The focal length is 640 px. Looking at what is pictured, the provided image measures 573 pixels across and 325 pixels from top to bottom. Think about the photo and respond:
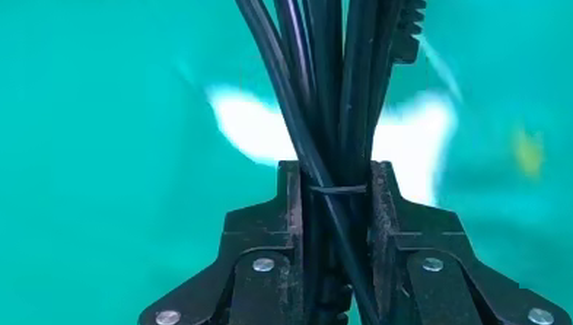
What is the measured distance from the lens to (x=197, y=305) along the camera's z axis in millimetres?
111

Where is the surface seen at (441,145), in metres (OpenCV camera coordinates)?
(0.064, -0.007, 0.261)

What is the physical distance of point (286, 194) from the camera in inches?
5.82

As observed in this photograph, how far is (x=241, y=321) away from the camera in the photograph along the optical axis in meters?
0.102

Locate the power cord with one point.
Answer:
(322, 10)

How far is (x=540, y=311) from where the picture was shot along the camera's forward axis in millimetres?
108

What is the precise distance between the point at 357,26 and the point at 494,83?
5.37 inches

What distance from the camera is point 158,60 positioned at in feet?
0.988

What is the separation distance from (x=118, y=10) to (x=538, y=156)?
0.203 metres

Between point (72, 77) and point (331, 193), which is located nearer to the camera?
point (331, 193)

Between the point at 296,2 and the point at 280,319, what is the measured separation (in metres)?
0.075

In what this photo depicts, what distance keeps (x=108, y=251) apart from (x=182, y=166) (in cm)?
5.4

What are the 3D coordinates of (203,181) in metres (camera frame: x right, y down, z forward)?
(-0.038, 0.009, 0.289)

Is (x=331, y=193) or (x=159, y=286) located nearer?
(x=331, y=193)

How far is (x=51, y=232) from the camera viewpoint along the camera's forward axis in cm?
30.7

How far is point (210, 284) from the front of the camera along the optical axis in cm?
11.6

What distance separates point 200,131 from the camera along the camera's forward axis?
0.958 ft
